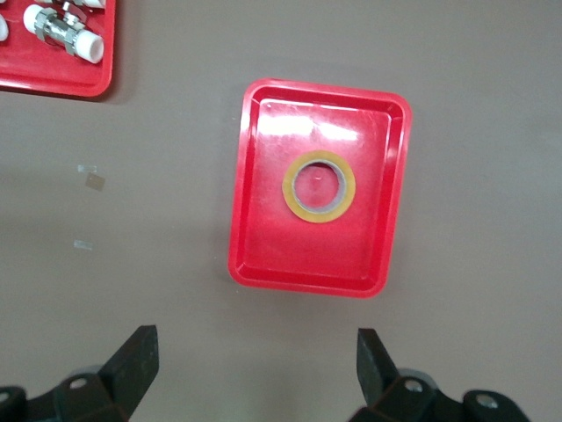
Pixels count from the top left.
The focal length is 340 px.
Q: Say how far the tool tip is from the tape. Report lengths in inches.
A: 16.7
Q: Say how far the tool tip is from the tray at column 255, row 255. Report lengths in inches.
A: 16.5
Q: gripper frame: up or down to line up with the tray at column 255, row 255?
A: down
